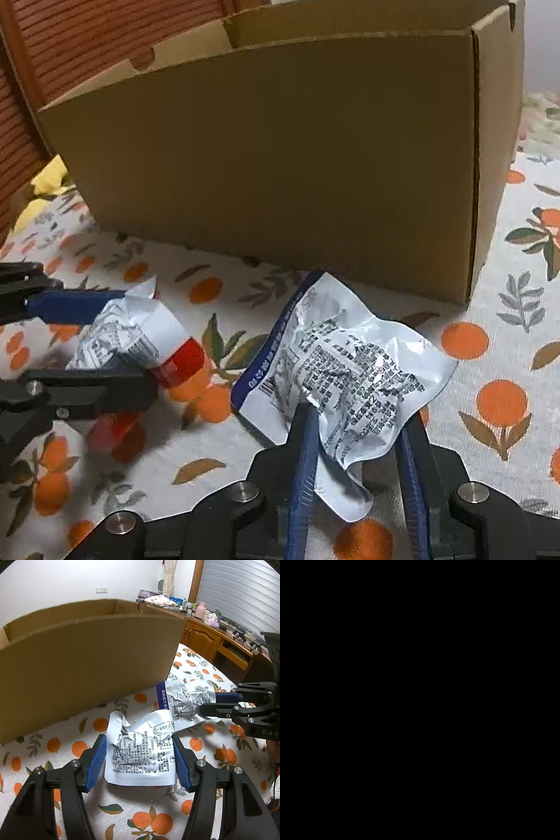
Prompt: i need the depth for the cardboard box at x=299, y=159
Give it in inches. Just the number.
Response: 6.5

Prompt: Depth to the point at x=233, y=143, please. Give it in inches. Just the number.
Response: 7.0

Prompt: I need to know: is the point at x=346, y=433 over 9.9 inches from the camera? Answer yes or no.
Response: no

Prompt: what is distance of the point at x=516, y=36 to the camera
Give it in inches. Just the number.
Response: 7.4

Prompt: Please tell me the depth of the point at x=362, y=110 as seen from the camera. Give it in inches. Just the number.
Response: 5.2

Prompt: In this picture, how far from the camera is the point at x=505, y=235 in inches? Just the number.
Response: 8.0

